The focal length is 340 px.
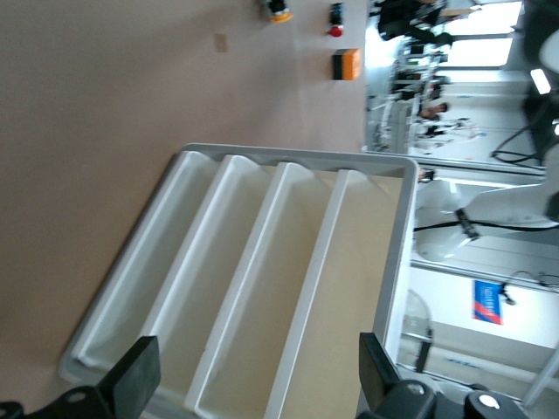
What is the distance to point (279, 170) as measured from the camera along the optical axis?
36.2cm

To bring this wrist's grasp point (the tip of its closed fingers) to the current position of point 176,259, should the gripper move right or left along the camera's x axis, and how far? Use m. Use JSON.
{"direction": "left", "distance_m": 0.095}

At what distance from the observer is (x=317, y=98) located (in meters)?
0.90

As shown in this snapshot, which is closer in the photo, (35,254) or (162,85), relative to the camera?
(35,254)

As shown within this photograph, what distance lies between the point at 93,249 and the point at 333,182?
25.9cm

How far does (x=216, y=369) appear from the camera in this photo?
28.9cm

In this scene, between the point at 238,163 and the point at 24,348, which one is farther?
the point at 238,163

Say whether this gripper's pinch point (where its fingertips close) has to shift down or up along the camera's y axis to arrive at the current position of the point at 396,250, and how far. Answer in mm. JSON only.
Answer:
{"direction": "up", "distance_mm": 31}

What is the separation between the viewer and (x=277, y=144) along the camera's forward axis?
0.72 meters

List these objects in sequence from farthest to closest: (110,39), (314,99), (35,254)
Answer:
(314,99), (110,39), (35,254)

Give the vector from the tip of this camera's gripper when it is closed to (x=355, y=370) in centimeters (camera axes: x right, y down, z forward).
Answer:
(7.4, 7.6, 13.2)

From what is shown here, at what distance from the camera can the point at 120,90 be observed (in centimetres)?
34.6

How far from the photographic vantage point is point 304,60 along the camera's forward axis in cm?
78.4

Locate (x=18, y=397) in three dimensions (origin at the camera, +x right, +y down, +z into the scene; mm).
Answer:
(-230, 161, 295)

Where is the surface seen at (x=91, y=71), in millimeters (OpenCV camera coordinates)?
(-179, -133, 314)

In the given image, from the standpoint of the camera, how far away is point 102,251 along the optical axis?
351 millimetres

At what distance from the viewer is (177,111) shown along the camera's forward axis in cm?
42.7

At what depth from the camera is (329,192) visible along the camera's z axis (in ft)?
1.24

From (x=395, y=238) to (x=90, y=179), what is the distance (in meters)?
0.29

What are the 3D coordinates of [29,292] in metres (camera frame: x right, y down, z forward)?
(-0.219, 0.069, 0.290)

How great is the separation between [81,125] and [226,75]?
0.26 m

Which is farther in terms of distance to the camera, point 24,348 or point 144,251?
point 144,251

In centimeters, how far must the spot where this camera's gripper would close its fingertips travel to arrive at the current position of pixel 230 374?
15.6

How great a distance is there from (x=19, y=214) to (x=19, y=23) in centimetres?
14.8

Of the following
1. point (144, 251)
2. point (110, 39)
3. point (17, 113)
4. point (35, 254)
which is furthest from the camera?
point (144, 251)

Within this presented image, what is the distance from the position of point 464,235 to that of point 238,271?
2.112 ft

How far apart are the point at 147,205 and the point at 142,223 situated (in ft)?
0.09
